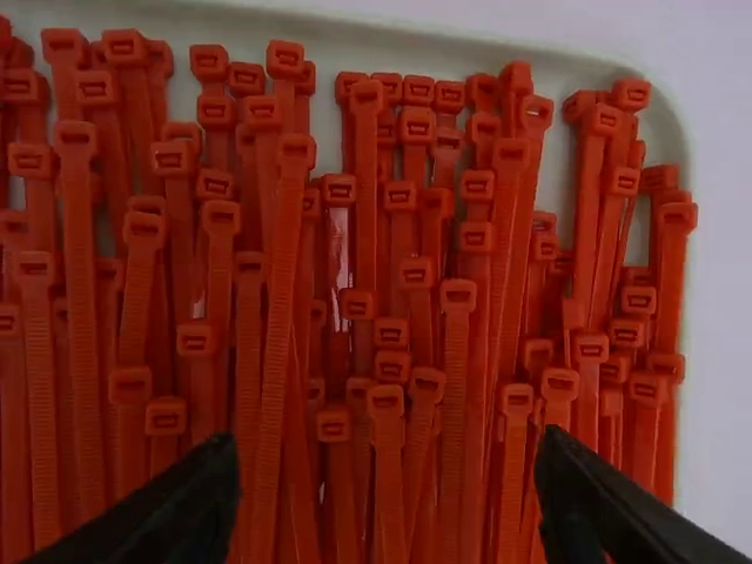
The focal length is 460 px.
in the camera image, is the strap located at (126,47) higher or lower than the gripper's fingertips higher
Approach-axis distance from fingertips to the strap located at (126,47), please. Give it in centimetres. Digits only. 5.7
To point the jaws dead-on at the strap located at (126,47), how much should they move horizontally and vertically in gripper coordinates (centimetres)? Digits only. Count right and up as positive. -6.5, 7.6
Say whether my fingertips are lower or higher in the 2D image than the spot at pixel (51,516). higher
